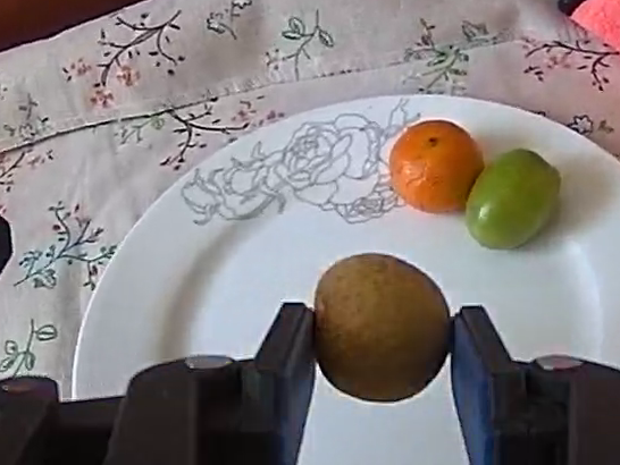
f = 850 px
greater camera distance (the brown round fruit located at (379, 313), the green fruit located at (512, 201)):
the green fruit
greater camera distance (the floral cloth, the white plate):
the floral cloth
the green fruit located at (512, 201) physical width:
3.5 centimeters
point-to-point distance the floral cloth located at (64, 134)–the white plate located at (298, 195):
14.2 centimeters
